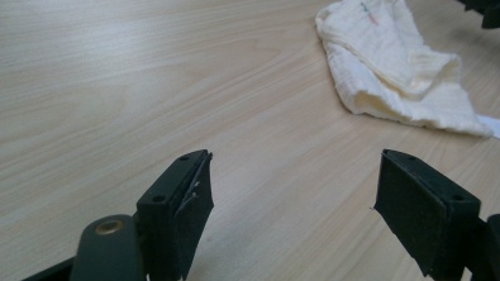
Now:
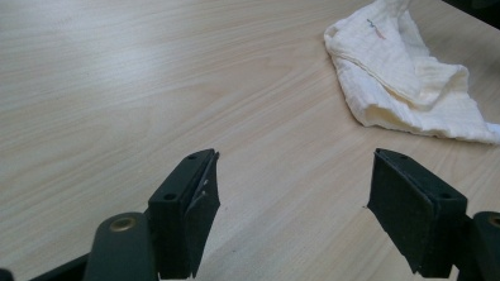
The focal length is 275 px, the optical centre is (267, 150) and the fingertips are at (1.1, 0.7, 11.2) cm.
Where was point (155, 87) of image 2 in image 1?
[131, 65]
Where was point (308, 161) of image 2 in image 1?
[292, 148]
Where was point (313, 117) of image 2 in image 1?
[301, 103]
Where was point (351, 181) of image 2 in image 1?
[336, 170]
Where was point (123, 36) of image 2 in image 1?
[99, 8]
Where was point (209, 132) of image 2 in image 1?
[189, 114]
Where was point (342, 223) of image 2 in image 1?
[325, 213]
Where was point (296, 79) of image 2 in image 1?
[285, 62]
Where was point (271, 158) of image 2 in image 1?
[254, 144]
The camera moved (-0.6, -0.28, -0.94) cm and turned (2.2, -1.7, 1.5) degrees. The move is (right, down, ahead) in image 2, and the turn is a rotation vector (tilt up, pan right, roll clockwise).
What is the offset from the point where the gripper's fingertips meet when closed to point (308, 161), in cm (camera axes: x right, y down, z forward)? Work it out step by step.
Same point in image 1: (292, 148)
Lens distortion: small
With the camera's turn undone = (292, 148) rotated by (-2.2, 1.7, -1.5) degrees = (300, 158)
Shift in x = 300 − 308 = -8 px, too small to triangulate
Estimated depth ≈ 18.8 cm
Right of the camera = (x − centre x) × depth ÷ focal length = (308 − 267) × 18.8 ÷ 275 = 2.8 cm
Down from the camera = (y − centre y) × depth ÷ focal length = (161 − 150) × 18.8 ÷ 275 = 0.8 cm
Offset = (right, down, depth) − fingertips = (2.8, 0.8, 18.8) − (1.1, 0.7, 11.2) = (1.7, 0.1, 7.6) cm
Is that point where the fingertips would close? no
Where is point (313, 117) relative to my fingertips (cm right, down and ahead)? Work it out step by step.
Same point in image 1: (301, 103)
Lens distortion: small
With the camera's turn undone = (301, 103) rotated by (-2.2, 1.7, -1.5) degrees = (308, 113)
Shift in x = 308 − 313 = -5 px, too small to triangulate
Estimated depth ≈ 21.8 cm
Right of the camera = (x − centre x) × depth ÷ focal length = (313 − 267) × 21.8 ÷ 275 = 3.6 cm
Down from the camera = (y − centre y) × depth ÷ focal length = (117 − 150) × 21.8 ÷ 275 = -2.6 cm
Offset = (right, down, depth) − fingertips = (3.6, -2.6, 21.8) − (1.1, 0.7, 11.2) = (2.5, -3.3, 10.6) cm
Is that point where the fingertips would close? no
